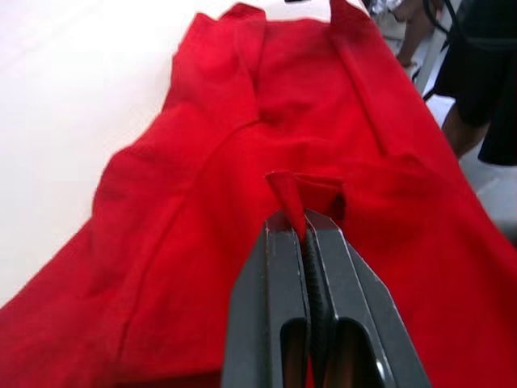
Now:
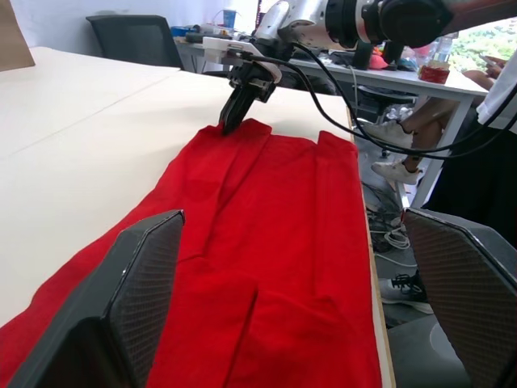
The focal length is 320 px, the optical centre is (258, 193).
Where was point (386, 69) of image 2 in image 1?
out of view
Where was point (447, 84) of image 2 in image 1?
out of view
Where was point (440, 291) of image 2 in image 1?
on the gripper
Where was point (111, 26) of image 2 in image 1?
out of view
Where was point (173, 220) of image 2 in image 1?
on the gripper
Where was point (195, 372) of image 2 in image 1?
hidden
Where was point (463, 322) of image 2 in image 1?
on the gripper
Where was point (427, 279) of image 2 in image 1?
on the gripper
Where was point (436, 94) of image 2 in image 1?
out of view
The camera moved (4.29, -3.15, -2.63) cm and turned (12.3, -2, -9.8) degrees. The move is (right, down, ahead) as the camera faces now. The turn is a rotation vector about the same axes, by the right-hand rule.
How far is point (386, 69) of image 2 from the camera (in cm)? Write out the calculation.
Match in image 1: out of view, so can't triangulate
Depth by eye ≈ 102.5 cm
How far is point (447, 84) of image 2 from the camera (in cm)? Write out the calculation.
Match in image 1: out of view, so can't triangulate
Depth by eye ≈ 98.7 cm
